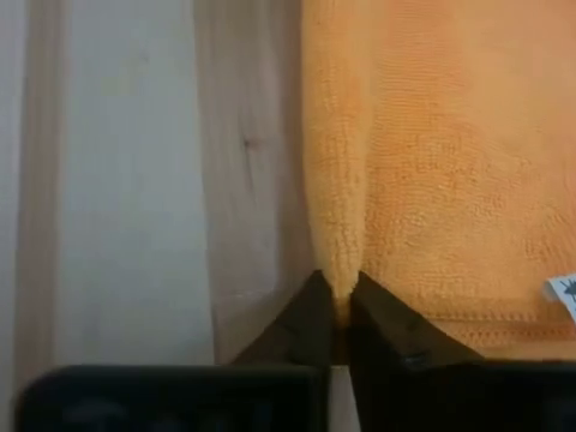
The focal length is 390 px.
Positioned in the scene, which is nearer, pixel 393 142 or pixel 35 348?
pixel 35 348

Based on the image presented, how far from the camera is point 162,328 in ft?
0.292

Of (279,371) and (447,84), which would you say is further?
(447,84)

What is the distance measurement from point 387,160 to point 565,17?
9.9 cm

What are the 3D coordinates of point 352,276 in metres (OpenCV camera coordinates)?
(0.015, 0.014, 0.093)

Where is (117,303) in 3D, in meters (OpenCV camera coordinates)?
(-0.038, 0.020, 0.088)

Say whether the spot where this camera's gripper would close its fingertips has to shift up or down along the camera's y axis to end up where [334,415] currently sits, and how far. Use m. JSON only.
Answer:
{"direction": "down", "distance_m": 0.029}

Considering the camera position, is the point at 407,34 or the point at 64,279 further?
the point at 407,34

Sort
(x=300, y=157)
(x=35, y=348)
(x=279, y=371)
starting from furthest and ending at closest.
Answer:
(x=300, y=157) > (x=35, y=348) > (x=279, y=371)

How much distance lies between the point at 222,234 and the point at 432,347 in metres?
0.053

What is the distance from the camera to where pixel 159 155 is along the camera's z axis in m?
0.097

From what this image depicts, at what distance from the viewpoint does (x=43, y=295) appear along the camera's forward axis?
0.275 feet

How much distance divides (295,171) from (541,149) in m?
0.087

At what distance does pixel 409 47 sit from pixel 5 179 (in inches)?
4.60

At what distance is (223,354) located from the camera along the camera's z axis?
3.52 inches

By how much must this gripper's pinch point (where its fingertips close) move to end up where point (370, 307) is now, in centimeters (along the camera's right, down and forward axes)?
(0.5, 0.0, -2.9)

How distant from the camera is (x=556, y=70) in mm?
137

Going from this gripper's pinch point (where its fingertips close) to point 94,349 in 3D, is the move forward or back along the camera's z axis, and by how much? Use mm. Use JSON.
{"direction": "back", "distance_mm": 24}

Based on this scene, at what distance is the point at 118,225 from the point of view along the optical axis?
9.1cm

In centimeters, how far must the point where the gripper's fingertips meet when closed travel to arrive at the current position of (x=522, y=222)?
6.3

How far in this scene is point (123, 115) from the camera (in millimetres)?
97

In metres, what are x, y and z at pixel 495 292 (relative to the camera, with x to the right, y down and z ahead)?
(0.059, 0.022, 0.109)

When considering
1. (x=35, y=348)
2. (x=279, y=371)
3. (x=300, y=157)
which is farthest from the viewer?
(x=300, y=157)

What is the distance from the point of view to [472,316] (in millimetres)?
106

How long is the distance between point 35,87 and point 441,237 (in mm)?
111

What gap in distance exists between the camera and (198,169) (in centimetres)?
9.7

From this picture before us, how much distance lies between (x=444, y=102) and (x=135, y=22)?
0.305 feet
